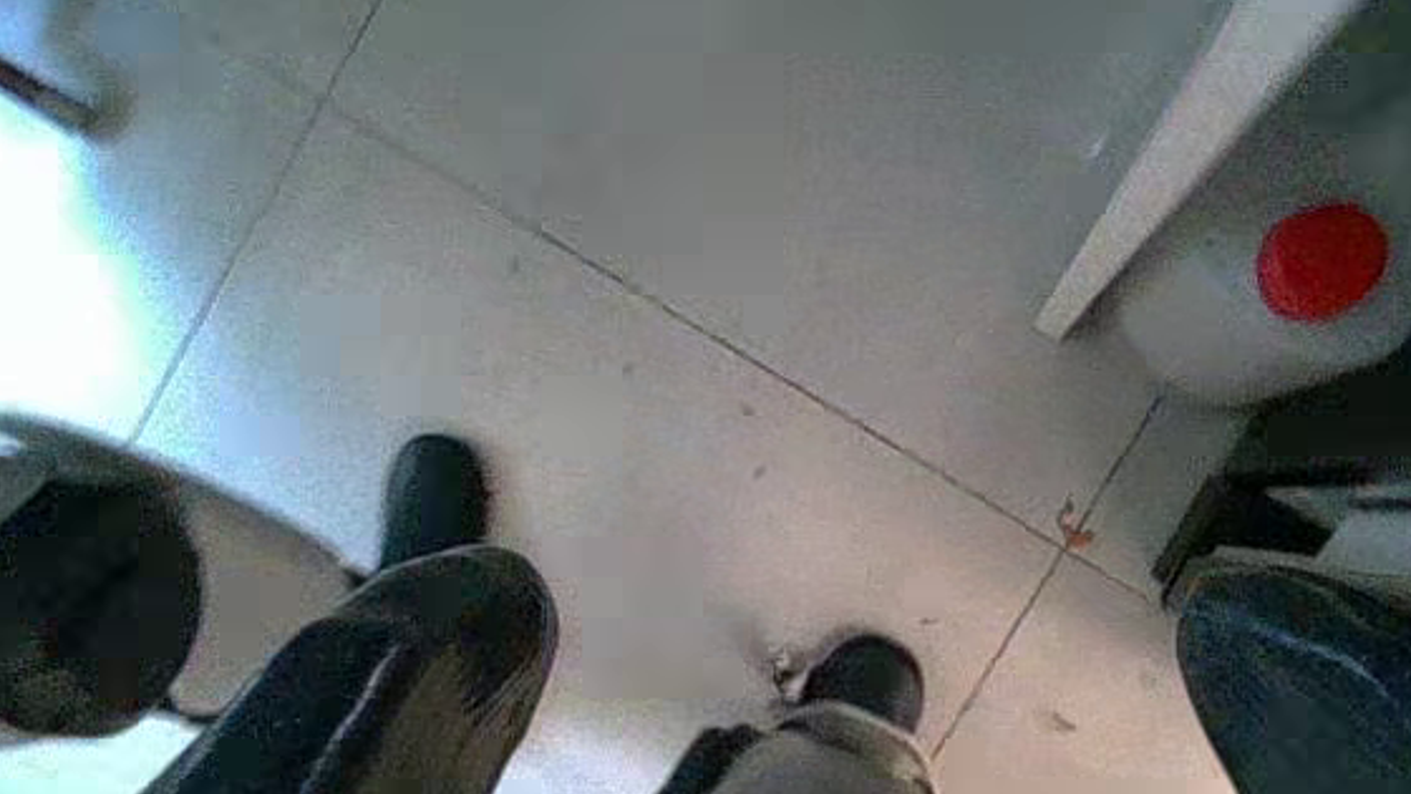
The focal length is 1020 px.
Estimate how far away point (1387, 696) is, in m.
0.071
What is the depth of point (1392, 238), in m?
0.438
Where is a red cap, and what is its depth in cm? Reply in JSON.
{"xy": [1291, 283], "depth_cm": 44.3}
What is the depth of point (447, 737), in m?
0.078
